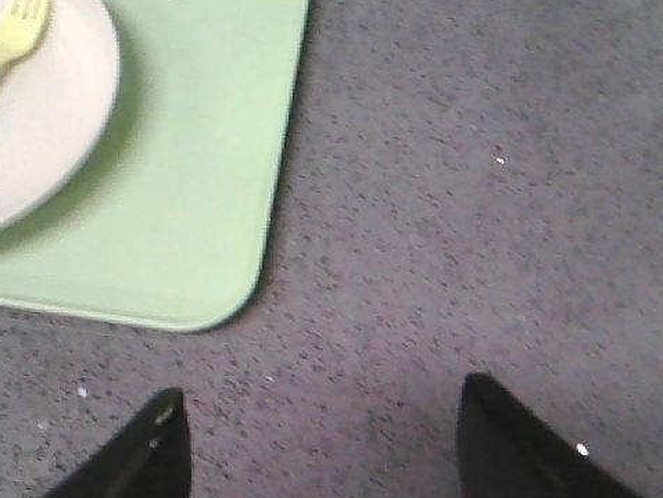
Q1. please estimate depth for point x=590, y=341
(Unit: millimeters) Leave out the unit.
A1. 321

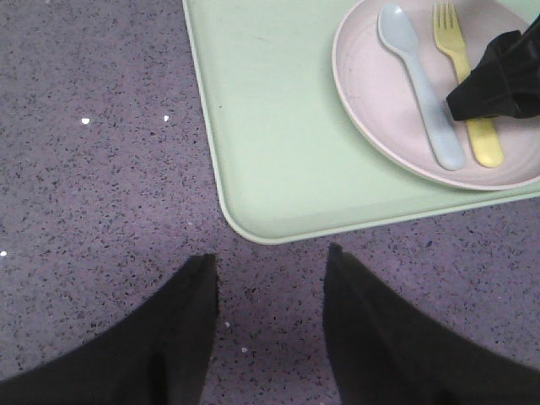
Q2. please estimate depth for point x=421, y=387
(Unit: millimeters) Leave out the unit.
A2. 62

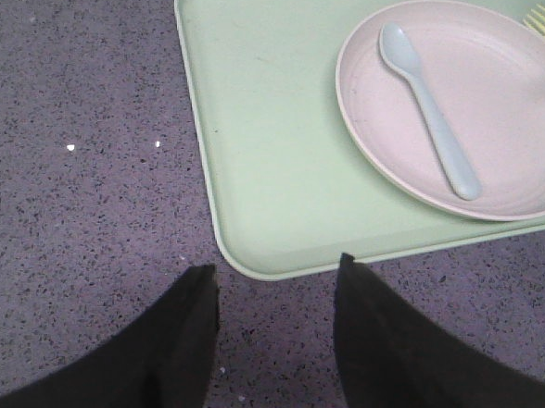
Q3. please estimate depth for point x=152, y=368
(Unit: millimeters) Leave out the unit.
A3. 72

